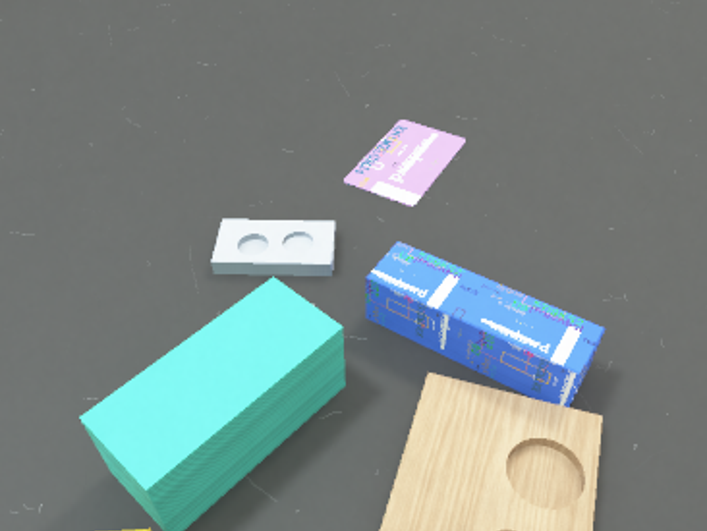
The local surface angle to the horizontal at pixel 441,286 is 0 degrees.
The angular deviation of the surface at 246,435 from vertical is 0 degrees.
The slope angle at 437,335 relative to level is 90 degrees.
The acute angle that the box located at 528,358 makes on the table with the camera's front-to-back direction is 56 degrees.
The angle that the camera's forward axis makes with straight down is 45 degrees.
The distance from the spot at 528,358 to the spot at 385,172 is 19.2 cm.
